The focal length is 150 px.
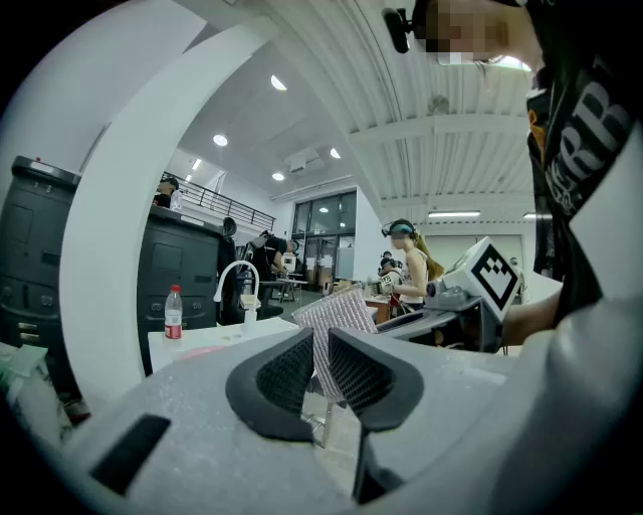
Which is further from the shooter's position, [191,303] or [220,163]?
[220,163]

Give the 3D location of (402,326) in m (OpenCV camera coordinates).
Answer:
(0.081, 0.072, 0.134)

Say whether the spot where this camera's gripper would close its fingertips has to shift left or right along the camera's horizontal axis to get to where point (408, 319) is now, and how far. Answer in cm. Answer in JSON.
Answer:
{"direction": "right", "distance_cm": 10.4}

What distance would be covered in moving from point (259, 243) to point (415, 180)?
293.4 cm

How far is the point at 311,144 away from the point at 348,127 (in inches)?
132.22

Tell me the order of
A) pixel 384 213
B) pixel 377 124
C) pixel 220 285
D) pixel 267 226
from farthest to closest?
pixel 267 226
pixel 384 213
pixel 377 124
pixel 220 285

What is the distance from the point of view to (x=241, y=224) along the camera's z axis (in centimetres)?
605.3

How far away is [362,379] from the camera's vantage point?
69mm

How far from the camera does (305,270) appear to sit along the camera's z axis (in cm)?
651.3

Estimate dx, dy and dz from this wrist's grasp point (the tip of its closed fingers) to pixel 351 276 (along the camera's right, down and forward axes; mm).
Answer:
(1049, 735, 5378)

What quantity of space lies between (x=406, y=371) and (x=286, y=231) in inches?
288.49

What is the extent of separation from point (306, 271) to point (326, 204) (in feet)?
10.069

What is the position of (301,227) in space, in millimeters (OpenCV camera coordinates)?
(-967, -1269, 7002)

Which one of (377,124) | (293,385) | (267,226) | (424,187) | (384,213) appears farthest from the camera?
(267,226)

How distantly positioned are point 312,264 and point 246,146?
515.2 centimetres

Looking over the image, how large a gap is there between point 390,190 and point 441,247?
3.260m

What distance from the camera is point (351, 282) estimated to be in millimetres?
5086

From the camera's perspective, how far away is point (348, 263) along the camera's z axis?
5.649 metres

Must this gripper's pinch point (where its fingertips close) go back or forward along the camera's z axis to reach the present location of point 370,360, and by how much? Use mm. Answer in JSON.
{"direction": "back", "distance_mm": 45}

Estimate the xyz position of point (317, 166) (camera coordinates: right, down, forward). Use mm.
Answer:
(-170, -3338, 5242)

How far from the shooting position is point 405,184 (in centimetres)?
258.5

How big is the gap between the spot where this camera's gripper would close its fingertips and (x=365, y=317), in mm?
59

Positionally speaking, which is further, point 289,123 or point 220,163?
point 220,163

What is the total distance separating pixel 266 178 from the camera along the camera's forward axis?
20.176ft

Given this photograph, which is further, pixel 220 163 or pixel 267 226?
pixel 267 226

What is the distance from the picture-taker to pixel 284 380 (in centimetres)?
7.1

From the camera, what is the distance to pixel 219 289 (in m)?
0.529
